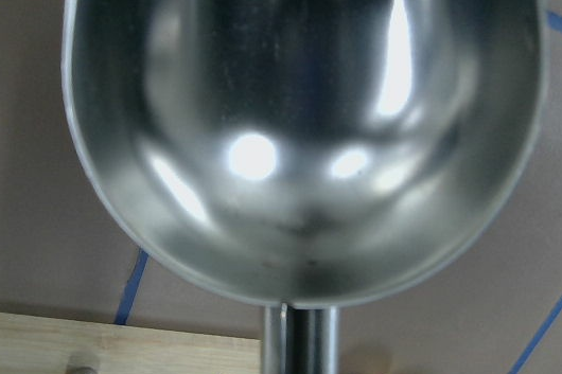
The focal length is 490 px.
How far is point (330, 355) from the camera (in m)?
0.116
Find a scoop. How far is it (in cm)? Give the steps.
Pixel: (303, 108)
Opposite edges: (93, 184), (513, 184)
Size in pixels = 513 - 93 = 420 px
Real size ~ 9.9 cm
Depth = focal length * real size / size in pixels = 490 * 9.9 / 420 = 11.6 cm
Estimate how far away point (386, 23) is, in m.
0.116
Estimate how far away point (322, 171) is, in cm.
11.7
